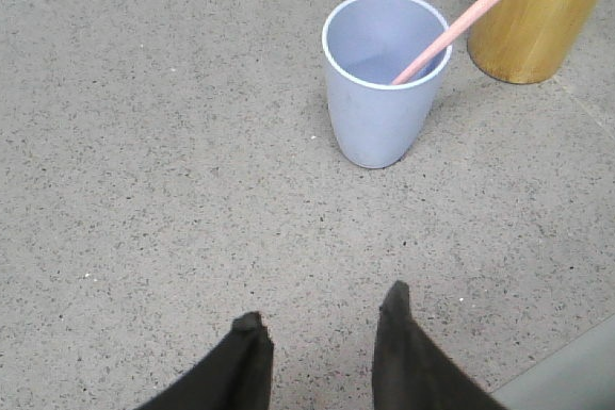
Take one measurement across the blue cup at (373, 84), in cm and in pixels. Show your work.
Physical span ≈ 6.9 cm
Endpoints: (326, 84), (440, 84)
Apparent span = 440 - 326 = 114 px
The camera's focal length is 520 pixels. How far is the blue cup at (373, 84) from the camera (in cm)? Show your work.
Distance = focal length * physical span / apparent span = 520 * 6.9 / 114 = 31.5 cm
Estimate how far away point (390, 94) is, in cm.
30.1
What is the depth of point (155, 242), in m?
0.370
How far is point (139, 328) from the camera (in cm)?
34.2
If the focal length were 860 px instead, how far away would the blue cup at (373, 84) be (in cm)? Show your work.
Distance = focal length * physical span / apparent span = 860 * 6.9 / 114 = 52.1 cm
